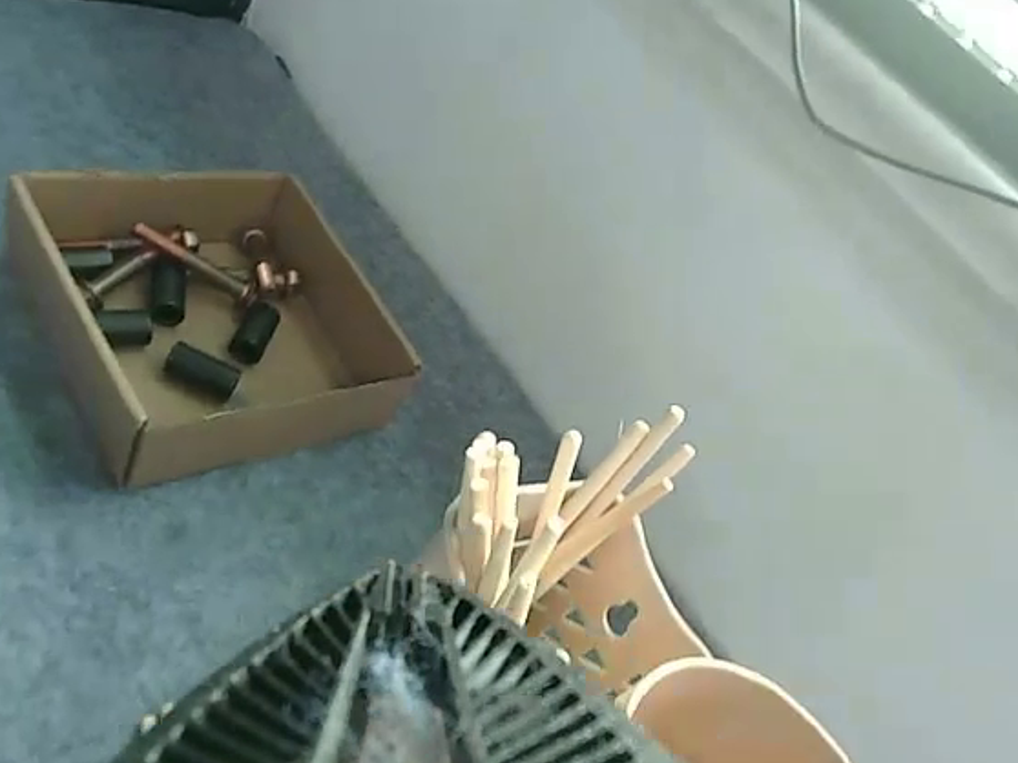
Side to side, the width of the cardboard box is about 15.6 cm.
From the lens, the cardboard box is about 45.6 cm away.
